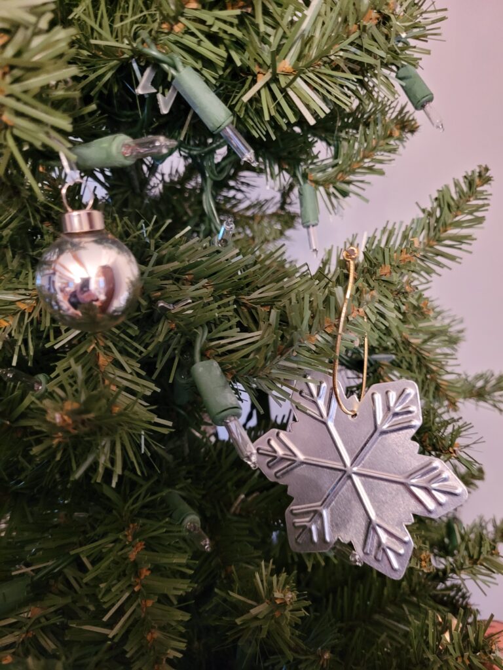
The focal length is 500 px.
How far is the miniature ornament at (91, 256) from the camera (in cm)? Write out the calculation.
Endpoints: (66, 184), (66, 325)
True size ≈ 5.2 cm
Size in the image = 325 - 184 = 141 px
Distance = focal length · true size / size in the image = 500 · 5.2 / 141 = 18.4 cm
